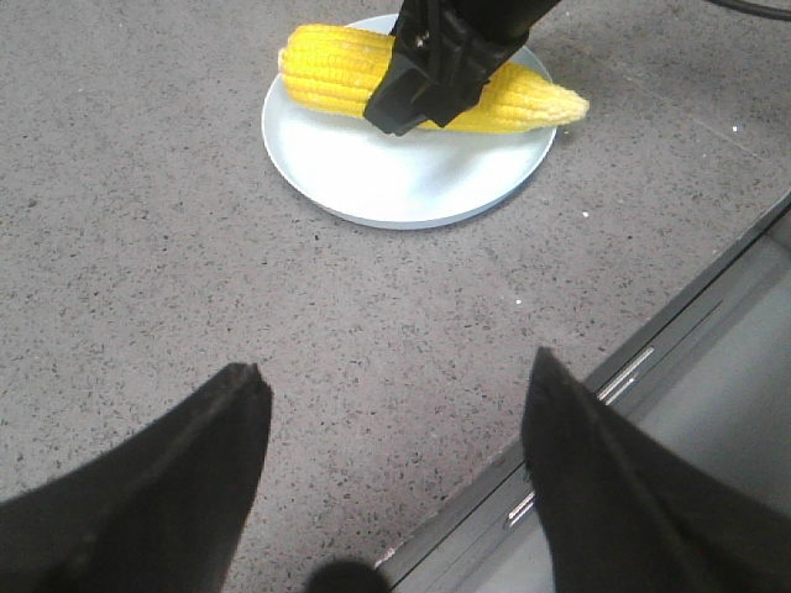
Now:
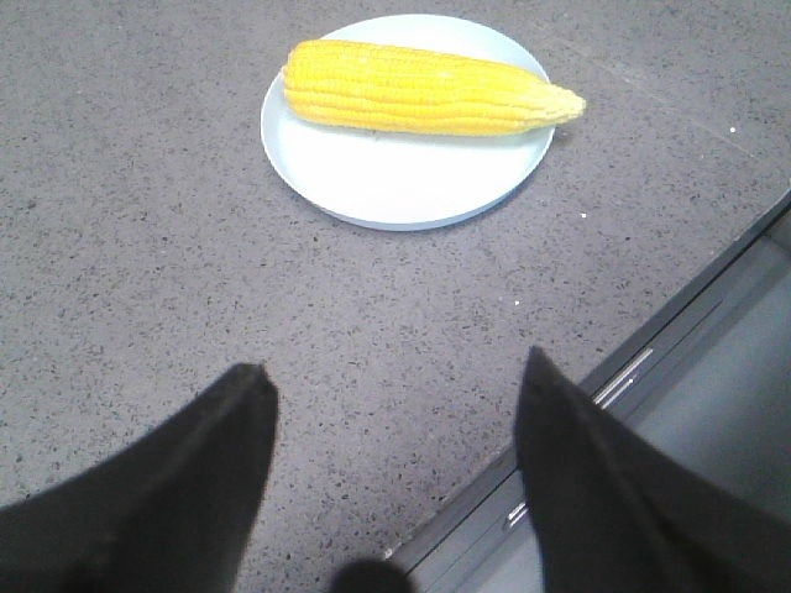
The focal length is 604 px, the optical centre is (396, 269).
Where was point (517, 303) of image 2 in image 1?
[518, 302]
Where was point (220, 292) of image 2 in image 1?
[221, 290]
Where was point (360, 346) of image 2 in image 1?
[361, 345]
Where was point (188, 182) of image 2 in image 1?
[189, 180]
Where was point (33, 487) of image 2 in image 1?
[34, 486]
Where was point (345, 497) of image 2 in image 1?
[347, 496]
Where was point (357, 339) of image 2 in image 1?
[359, 337]
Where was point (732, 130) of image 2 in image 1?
[734, 129]
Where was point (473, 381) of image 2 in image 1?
[475, 380]
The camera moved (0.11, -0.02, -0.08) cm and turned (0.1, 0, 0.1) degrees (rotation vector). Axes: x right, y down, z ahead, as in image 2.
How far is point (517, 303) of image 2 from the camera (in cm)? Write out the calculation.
In image 1: (518, 302)
Lens distortion: small
With the camera's turn undone = (518, 302) rotated by (-0.1, 0, -0.1) degrees = (518, 303)
Shift in x = 518 − 517 = 1 px, too small to triangulate
Depth ≈ 32.1 cm
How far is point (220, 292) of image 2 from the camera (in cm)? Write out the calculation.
In image 1: (221, 290)
Lens distortion: small
With the camera's turn undone = (221, 290) rotated by (-0.1, 0, -0.1) degrees = (221, 291)
Shift in x = 221 − 220 = 1 px, too small to triangulate
Depth ≈ 33.7 cm
